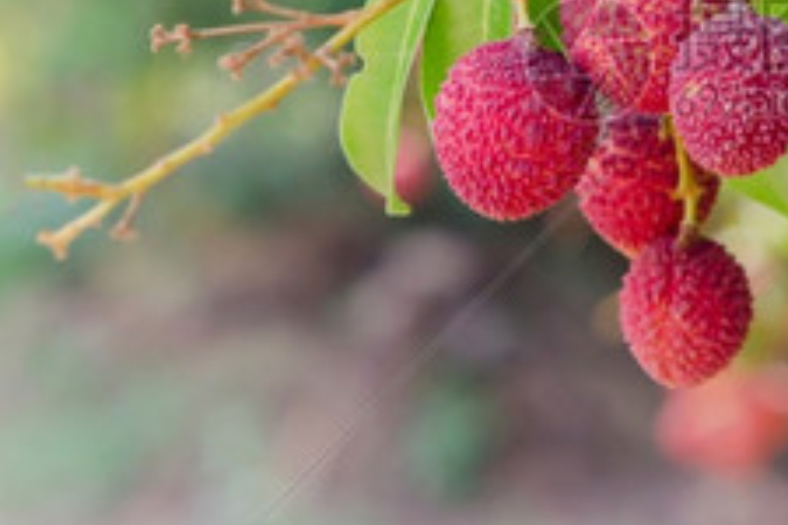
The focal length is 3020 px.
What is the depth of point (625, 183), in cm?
61.5
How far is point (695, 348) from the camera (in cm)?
61.4
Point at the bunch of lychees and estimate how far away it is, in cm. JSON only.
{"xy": [635, 134], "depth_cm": 61.3}
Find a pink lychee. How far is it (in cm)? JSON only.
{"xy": [513, 127], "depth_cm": 56.5}
